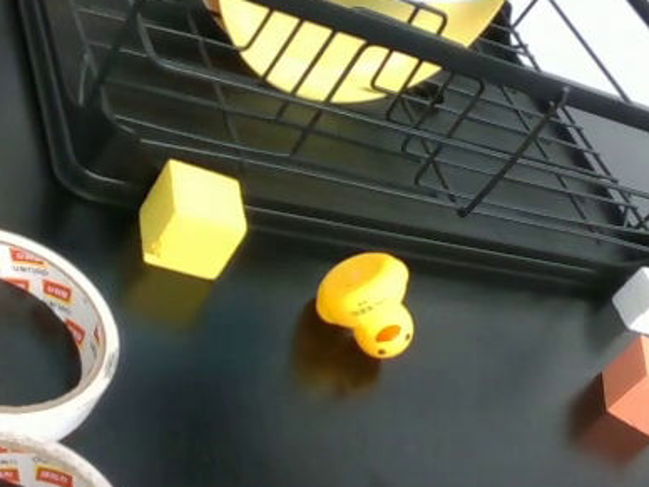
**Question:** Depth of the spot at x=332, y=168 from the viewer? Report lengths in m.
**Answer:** 0.570m

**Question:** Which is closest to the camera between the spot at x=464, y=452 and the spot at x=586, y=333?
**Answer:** the spot at x=464, y=452

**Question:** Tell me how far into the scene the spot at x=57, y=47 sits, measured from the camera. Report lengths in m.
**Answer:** 0.518m

